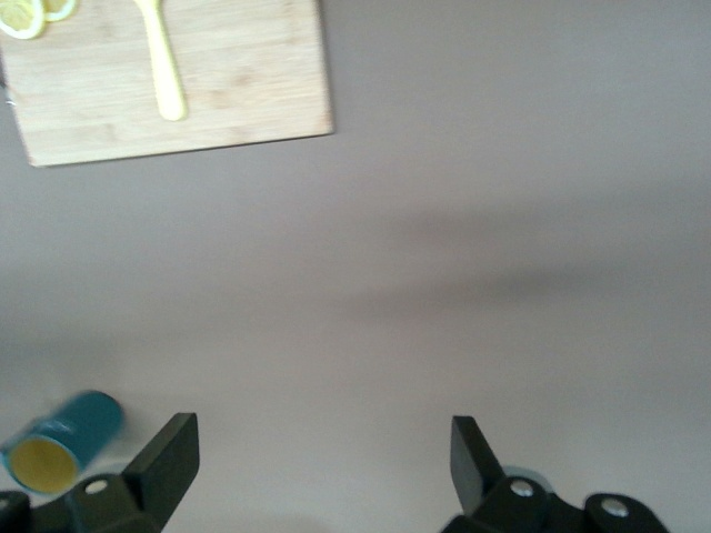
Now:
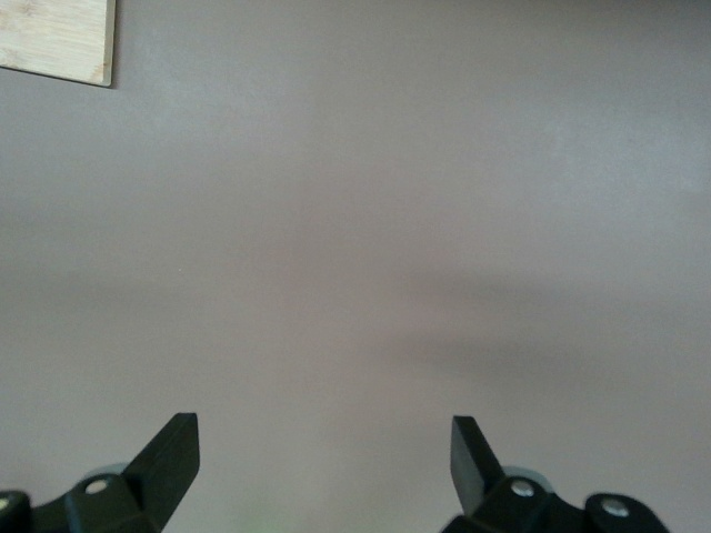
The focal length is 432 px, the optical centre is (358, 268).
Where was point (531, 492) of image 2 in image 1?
on the gripper
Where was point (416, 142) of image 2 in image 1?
[677, 90]
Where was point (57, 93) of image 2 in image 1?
[281, 156]
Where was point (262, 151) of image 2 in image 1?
[504, 152]
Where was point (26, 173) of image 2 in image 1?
[265, 245]
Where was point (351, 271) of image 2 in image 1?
[622, 253]
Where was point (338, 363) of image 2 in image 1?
[620, 354]
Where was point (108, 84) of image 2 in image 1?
[333, 131]
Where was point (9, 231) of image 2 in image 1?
[260, 306]
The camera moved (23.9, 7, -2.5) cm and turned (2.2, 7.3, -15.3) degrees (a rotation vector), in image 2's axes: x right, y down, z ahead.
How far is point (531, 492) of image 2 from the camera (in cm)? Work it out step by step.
In image 1: it moves with the camera, so can't triangulate
Depth ~ 10.1 cm
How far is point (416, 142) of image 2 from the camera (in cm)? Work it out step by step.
In image 1: (677, 90)
Lens distortion: small
Corrected for the turn = (677, 90) rotated by (-2.2, -7.3, 15.3) degrees = (626, 197)
Disparity in x = 626 - 416 = 210 px
Pixels from centre = 626 - 358 = 268 px
Depth = (focal length * move right - pixels from centre * move ahead) / disparity = (432 * 23.9 - 268 * (-2.5)) / 210 = (10324.8 - (-670)) / 210 = 10994.8 / 210 = 52.4 cm
